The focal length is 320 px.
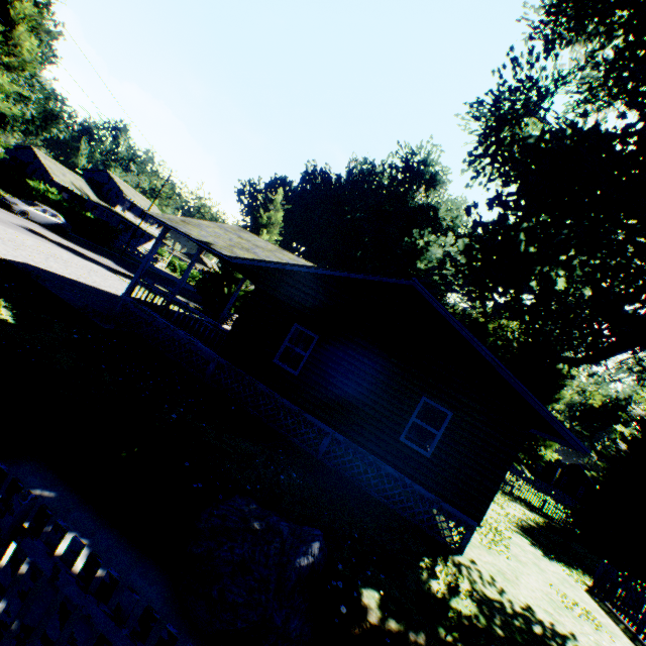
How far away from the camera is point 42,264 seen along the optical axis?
1541 cm

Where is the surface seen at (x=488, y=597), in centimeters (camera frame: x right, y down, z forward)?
(413, 686, 809)

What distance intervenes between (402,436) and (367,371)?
2.30 meters

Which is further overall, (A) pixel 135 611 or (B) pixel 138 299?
(B) pixel 138 299

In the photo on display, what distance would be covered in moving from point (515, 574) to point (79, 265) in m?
26.2

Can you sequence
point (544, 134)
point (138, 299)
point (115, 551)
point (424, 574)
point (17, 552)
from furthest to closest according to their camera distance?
1. point (138, 299)
2. point (544, 134)
3. point (424, 574)
4. point (115, 551)
5. point (17, 552)

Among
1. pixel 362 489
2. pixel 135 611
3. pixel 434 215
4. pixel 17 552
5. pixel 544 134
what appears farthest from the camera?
pixel 434 215

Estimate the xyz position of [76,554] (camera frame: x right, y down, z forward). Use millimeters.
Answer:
(-1856, 1743, 2430)

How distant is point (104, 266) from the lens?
24953 millimetres

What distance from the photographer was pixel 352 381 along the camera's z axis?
10945mm

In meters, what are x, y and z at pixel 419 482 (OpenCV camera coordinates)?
(3.00, 4.98, 10.05)

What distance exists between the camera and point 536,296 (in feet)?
40.9

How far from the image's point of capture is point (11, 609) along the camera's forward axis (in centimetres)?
246

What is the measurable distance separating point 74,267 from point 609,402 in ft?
280

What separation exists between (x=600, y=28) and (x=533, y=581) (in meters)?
24.1

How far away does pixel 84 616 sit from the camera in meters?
2.34

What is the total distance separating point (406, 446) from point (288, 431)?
420 cm

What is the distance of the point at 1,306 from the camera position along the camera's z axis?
8727 mm

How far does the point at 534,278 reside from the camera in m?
13.8

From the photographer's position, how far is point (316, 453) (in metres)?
10.8

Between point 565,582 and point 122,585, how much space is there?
1594 cm

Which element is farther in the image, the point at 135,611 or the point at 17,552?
the point at 135,611

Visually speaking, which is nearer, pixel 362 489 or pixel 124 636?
pixel 124 636
